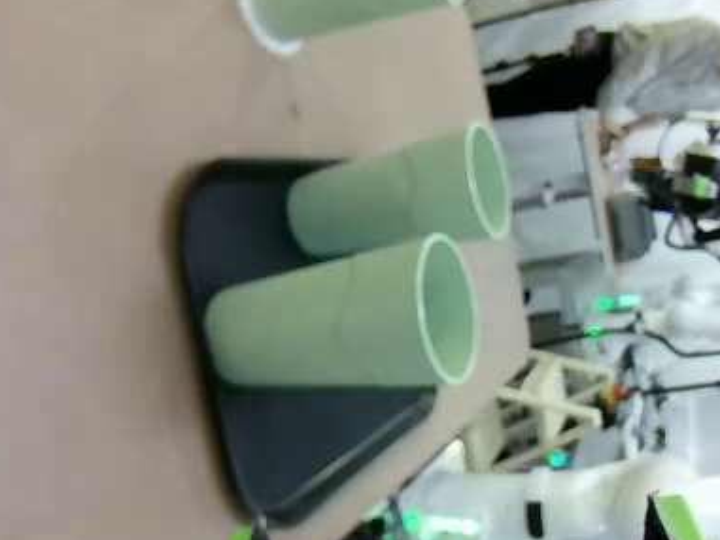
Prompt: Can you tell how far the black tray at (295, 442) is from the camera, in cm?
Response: Maybe 50.5cm.

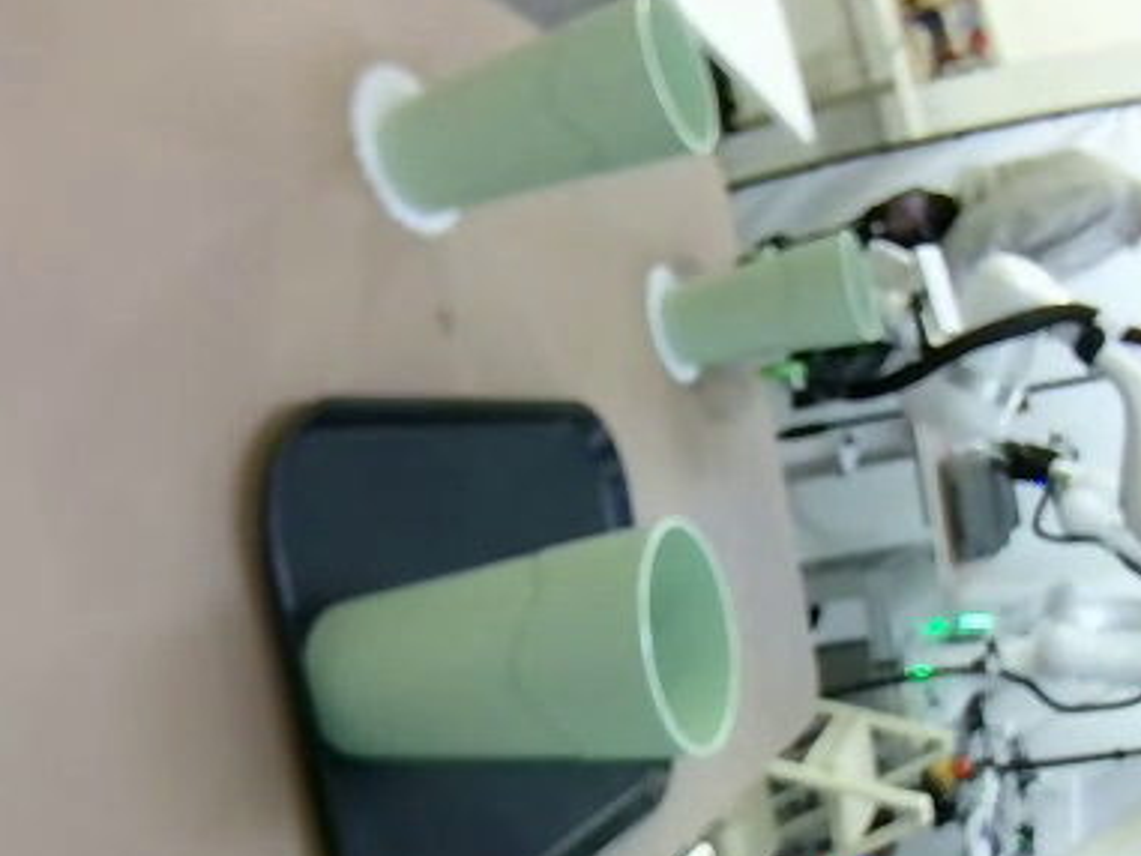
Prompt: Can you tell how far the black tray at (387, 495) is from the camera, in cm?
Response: Maybe 50.3cm.

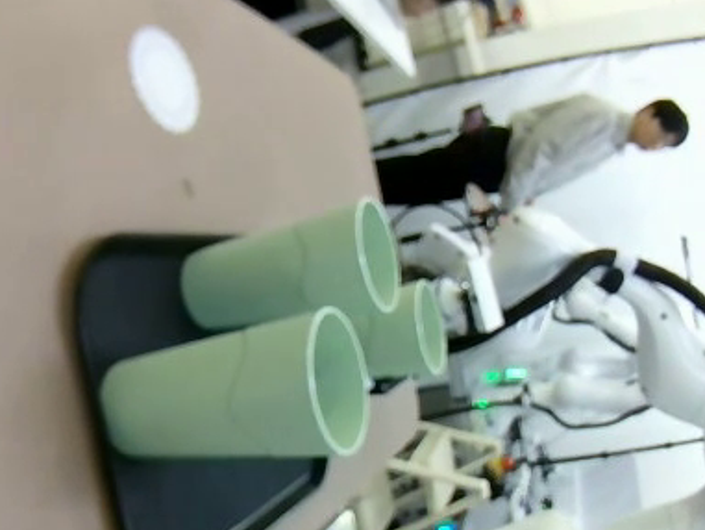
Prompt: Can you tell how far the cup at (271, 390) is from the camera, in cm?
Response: Maybe 36.5cm.

